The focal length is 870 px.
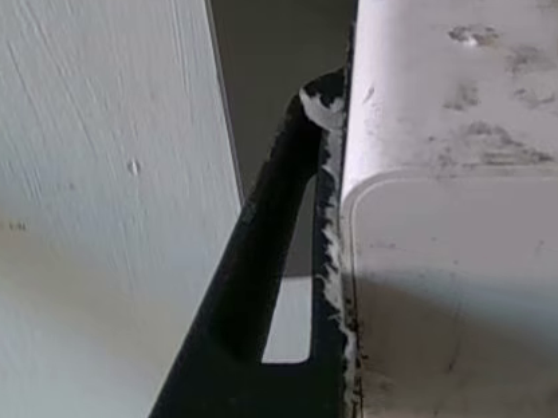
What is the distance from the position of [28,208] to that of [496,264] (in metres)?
0.111

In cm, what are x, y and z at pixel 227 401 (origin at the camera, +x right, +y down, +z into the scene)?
(-0.4, 1.7, 8.0)

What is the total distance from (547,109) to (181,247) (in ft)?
0.346

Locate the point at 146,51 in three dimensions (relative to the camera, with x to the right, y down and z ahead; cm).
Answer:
(-2.2, -2.7, 15.0)

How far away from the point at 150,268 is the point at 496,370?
0.326 feet

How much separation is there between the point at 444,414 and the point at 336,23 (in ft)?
0.203

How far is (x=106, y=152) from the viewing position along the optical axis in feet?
0.539

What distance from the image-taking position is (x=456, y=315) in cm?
9.3

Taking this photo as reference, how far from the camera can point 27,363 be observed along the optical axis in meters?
0.205

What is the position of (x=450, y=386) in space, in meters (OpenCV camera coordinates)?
(0.020, 0.020, 0.101)

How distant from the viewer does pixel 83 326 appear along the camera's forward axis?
19.7 centimetres

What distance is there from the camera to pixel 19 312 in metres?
0.195

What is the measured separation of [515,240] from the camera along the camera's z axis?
0.086 m

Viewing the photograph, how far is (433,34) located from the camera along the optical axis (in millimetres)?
97

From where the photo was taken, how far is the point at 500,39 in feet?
0.313

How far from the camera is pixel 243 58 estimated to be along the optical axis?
0.139 m

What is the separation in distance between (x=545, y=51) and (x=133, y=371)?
13.9 centimetres
